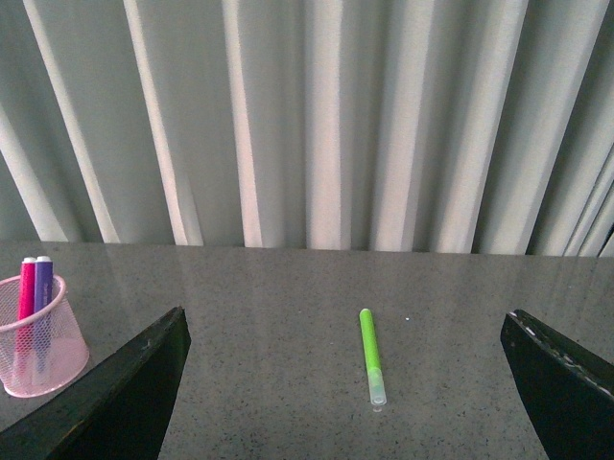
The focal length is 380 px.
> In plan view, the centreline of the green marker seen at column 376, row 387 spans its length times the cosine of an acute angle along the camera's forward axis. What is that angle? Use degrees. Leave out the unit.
1
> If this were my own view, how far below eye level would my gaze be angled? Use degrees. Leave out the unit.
28
